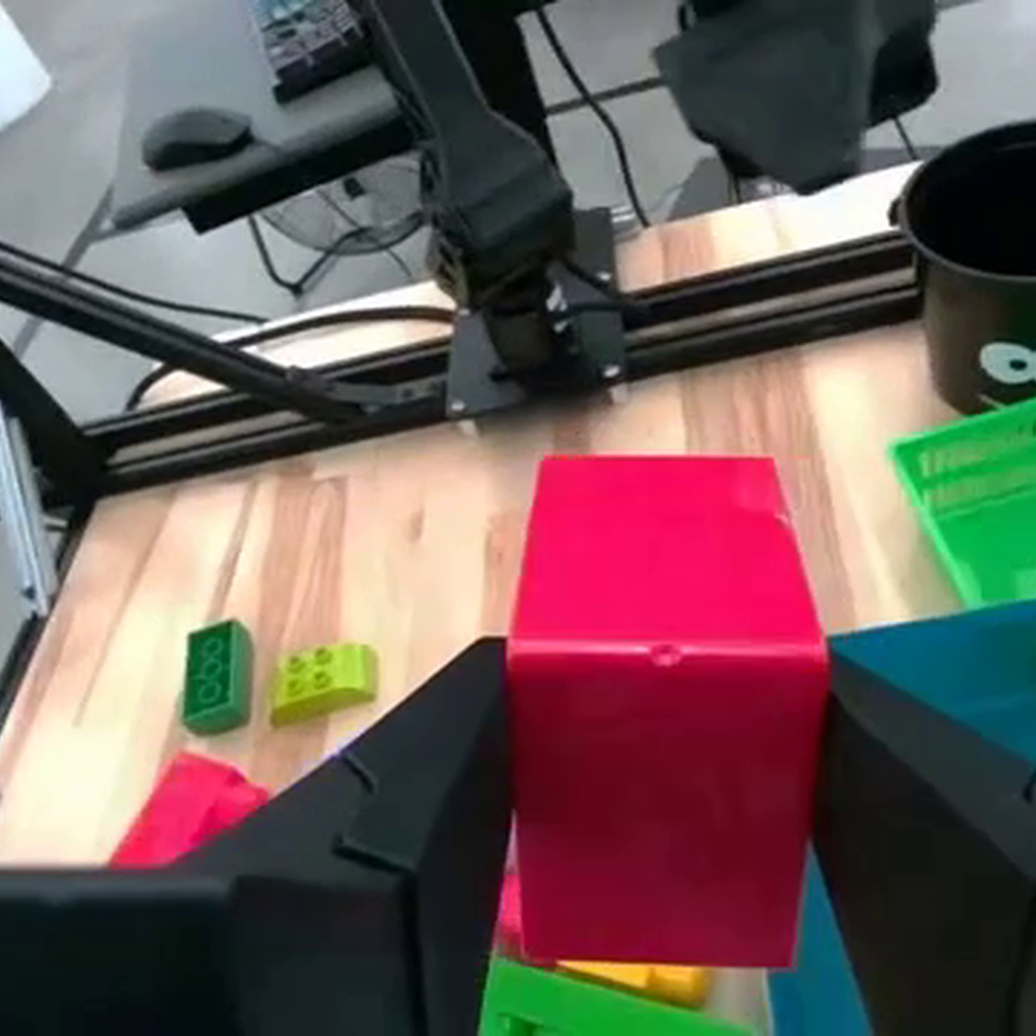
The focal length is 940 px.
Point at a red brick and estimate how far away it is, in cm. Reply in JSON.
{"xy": [666, 712], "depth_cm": 9.3}
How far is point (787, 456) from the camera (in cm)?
56.1
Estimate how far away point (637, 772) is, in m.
0.095
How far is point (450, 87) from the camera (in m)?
0.520
